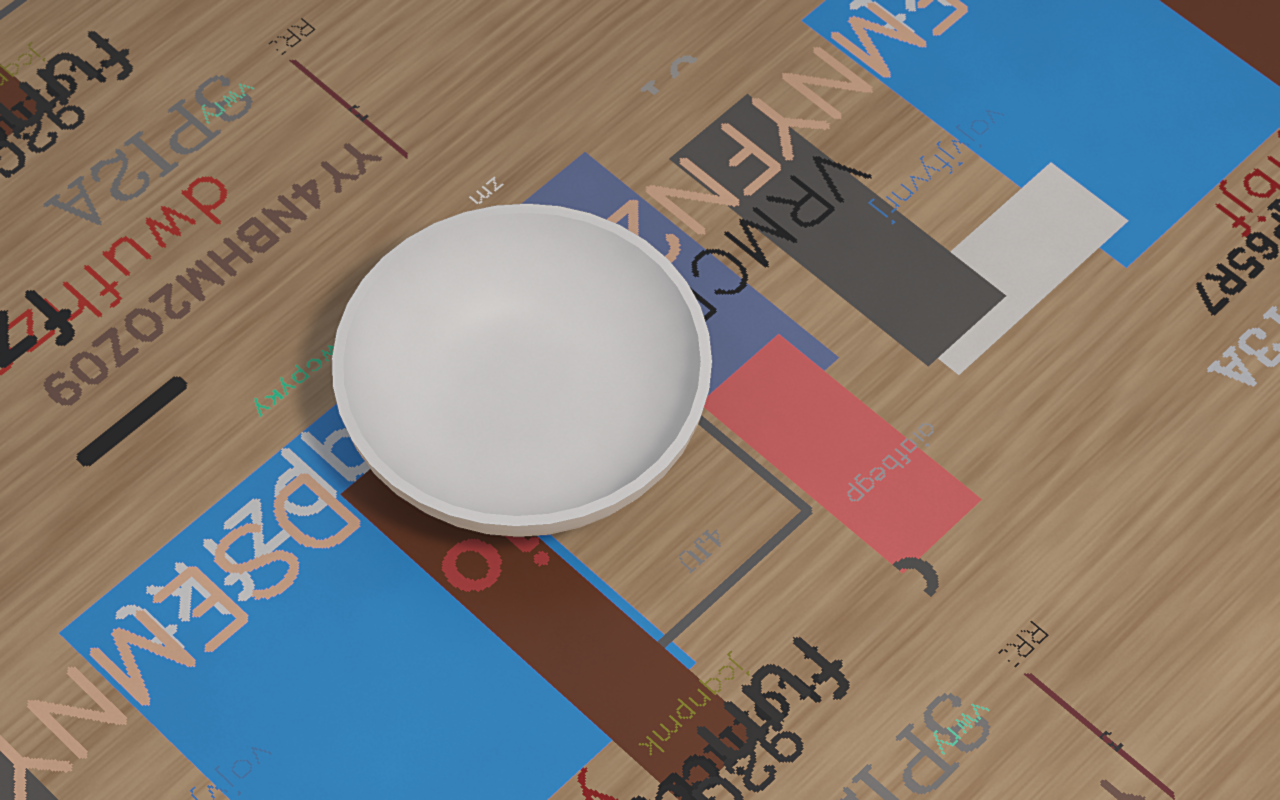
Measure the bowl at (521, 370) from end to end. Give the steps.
Real span ~ 10.2 cm
Edges: (333, 382), (711, 358)
Apparent span = sqrt((711 - 333)**2 + (382 - 358)**2) = 379 px
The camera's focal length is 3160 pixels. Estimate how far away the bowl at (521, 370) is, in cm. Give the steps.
Depth = focal length * real span / apparent span = 3160 * 10.2 / 379 = 85.0 cm
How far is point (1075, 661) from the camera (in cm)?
84.1
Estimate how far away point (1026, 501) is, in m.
0.866
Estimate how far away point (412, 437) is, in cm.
86.9
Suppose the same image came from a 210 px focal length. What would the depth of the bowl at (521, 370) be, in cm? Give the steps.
Depth = focal length * real span / apparent span = 210 * 10.2 / 379 = 5.7 cm
